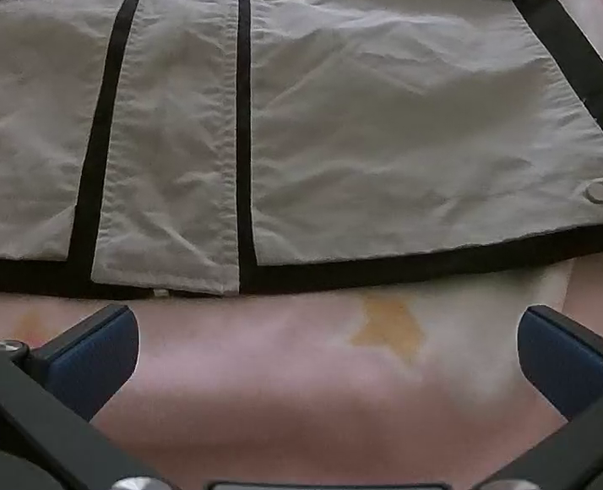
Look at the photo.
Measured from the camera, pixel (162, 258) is 245mm away.
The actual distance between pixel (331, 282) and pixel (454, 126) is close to 104mm.
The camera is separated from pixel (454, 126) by 291mm.
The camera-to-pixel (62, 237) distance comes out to 247mm.
